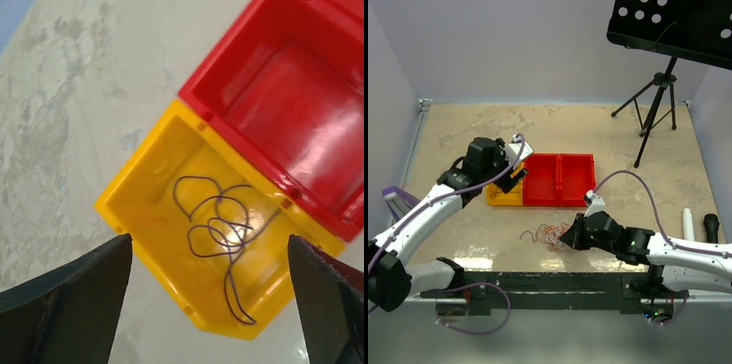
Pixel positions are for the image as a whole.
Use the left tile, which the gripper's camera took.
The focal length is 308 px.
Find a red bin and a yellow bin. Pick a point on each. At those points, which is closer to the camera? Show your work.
Red bin: at (206, 87), depth ≈ 25.3 cm
Yellow bin: at (127, 197), depth ≈ 27.9 cm
Comparison: 25.3 < 27.9
Answer: red bin
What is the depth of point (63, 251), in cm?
37.6
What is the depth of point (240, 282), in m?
0.30
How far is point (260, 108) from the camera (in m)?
0.30
